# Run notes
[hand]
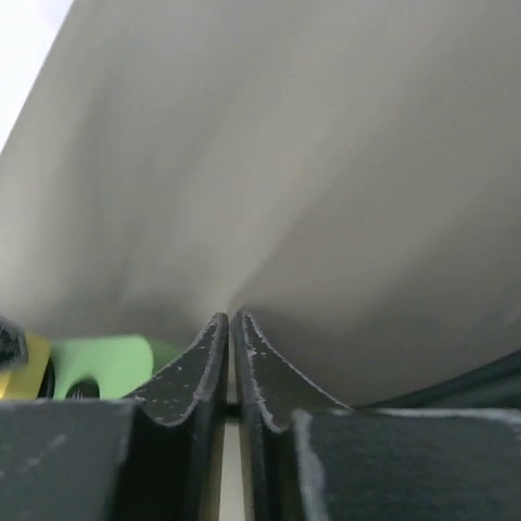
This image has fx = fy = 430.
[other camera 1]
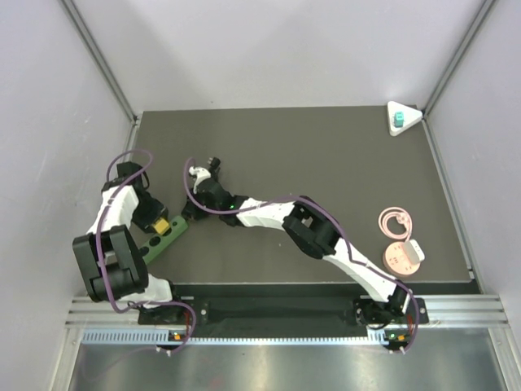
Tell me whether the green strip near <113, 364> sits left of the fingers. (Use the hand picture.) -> yes
